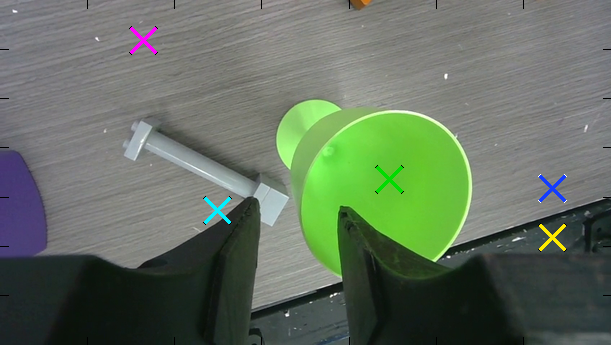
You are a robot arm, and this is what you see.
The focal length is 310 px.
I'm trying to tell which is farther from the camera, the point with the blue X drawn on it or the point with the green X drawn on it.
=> the point with the blue X drawn on it
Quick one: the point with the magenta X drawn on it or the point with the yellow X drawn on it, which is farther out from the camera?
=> the point with the yellow X drawn on it
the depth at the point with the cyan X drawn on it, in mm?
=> 298 mm
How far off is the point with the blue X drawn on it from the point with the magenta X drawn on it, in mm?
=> 452 mm
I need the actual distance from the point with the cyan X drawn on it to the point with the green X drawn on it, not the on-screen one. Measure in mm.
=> 176 mm
